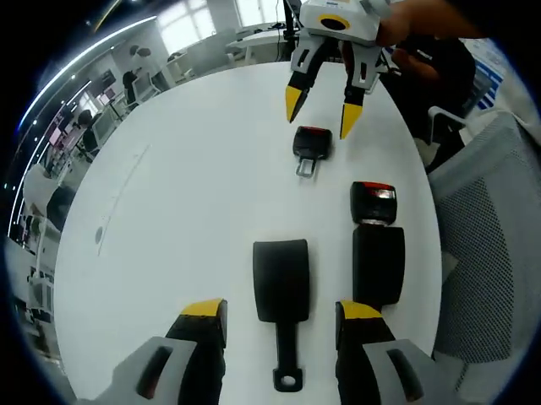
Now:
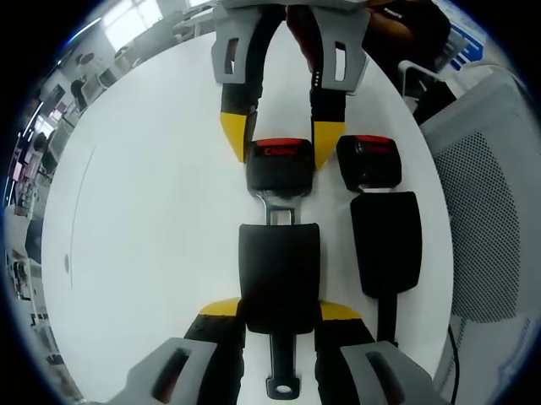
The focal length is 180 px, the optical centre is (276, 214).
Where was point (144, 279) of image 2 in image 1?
[177, 264]
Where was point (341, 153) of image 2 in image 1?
[351, 194]
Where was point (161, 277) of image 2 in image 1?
[195, 264]
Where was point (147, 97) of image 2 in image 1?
[202, 117]
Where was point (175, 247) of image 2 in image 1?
[213, 244]
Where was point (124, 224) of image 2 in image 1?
[170, 218]
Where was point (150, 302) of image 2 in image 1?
[178, 283]
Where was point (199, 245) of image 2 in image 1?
[233, 246]
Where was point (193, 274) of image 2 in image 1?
[222, 266]
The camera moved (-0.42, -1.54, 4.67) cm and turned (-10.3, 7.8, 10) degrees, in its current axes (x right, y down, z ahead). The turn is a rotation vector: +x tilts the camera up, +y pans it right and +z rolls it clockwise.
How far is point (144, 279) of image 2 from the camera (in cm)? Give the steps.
Same point in image 1: (177, 264)
Lens distortion: too large to triangulate
Depth by eye: about 13.2 cm
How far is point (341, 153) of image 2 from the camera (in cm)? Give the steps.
Same point in image 1: (351, 194)
Lens distortion: too large to triangulate
Depth by eye: about 12.7 cm
